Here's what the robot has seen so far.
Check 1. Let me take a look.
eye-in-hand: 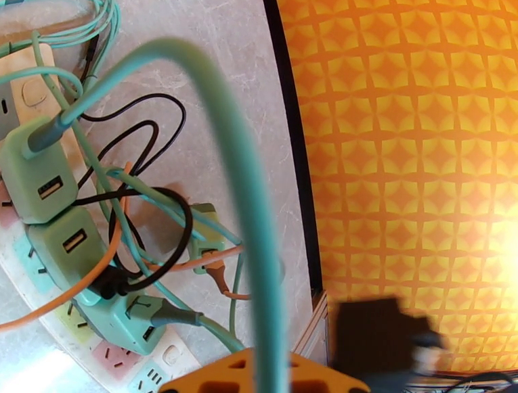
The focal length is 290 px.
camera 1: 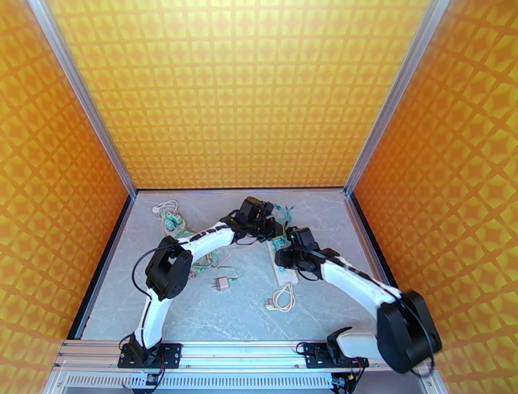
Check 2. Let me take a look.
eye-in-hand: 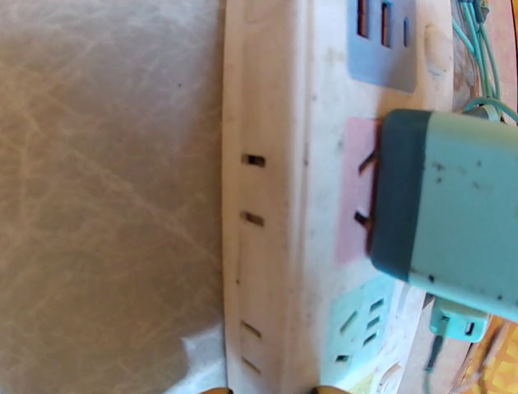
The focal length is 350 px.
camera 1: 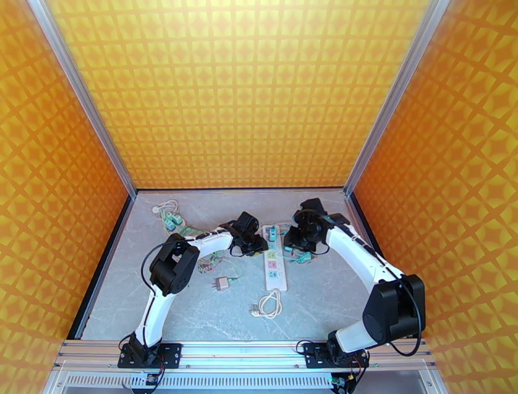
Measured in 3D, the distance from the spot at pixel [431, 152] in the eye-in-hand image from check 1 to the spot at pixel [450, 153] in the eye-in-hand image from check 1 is 3.6 cm.
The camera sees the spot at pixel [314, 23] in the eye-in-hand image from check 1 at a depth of 43.1 cm.
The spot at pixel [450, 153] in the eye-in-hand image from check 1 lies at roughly 39.5 cm from the camera.
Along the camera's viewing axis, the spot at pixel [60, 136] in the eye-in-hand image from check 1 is 7.8 cm out.
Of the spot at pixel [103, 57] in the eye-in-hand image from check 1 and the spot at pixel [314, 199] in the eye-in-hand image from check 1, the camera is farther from the spot at pixel [314, 199] in the eye-in-hand image from check 1.
